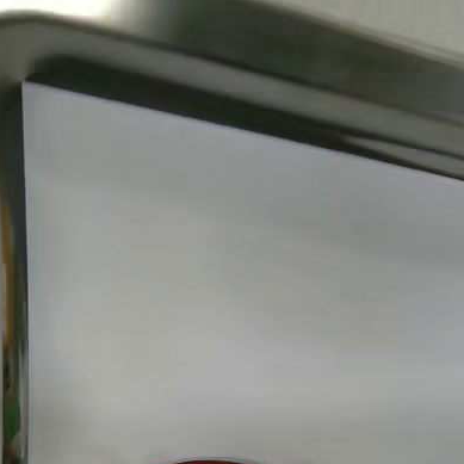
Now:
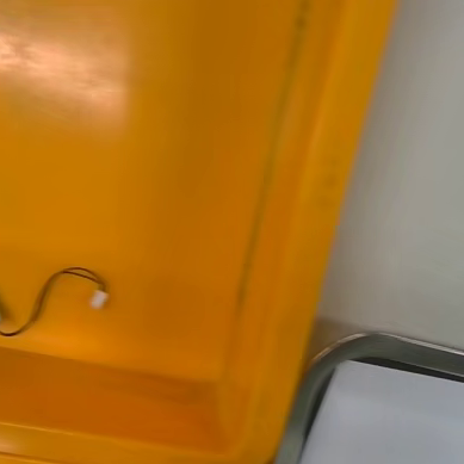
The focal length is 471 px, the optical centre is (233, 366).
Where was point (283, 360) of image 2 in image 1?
out of view
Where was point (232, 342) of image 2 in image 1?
out of view
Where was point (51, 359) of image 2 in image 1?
out of view
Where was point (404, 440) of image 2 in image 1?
[225, 288]
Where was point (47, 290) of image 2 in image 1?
out of view
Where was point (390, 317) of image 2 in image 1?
out of view
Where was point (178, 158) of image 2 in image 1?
out of view
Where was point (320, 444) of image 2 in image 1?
[54, 302]
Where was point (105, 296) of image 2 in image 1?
out of view
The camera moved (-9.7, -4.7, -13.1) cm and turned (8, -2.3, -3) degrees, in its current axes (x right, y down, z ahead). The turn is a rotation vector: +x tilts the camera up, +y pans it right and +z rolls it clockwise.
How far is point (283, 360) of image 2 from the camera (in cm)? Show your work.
Same point in image 1: out of view, so can't triangulate
Depth ≈ 18.3 cm
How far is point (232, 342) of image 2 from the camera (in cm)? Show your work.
Same point in image 1: out of view, so can't triangulate
Depth ≈ 24.8 cm
